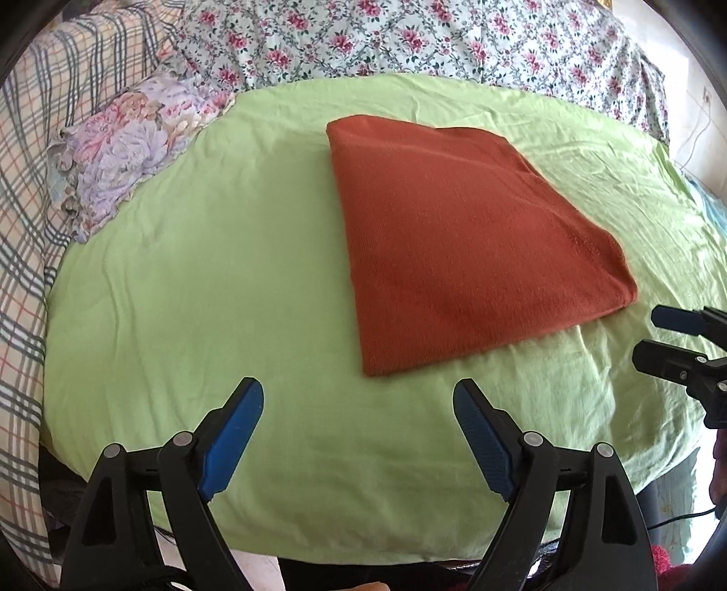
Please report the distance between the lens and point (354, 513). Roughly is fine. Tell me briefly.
About 124 mm.
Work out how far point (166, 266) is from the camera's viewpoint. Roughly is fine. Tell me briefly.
It's about 235 mm away.
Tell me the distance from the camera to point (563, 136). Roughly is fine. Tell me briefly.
It's roughly 346 mm from the lens.
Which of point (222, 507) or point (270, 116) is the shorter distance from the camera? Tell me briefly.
Looks like point (222, 507).
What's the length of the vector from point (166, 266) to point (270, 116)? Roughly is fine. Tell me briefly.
Roughly 358 mm.
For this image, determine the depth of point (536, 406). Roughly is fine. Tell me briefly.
About 144 mm.
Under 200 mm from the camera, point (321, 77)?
no
